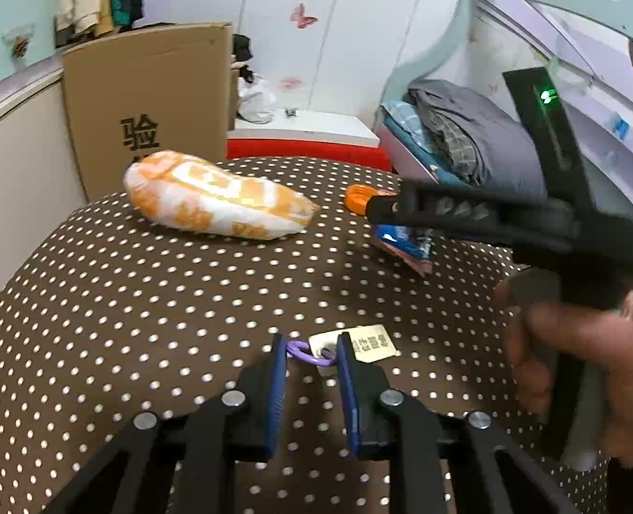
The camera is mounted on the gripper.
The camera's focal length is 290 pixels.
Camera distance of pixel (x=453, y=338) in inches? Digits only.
6.6
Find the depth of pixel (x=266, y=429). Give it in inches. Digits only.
2.5
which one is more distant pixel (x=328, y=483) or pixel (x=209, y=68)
pixel (x=209, y=68)
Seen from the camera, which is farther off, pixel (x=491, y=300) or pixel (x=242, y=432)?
pixel (x=491, y=300)
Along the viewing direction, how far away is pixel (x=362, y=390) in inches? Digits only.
3.1
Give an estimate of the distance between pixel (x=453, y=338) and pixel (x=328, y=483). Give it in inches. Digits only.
4.6
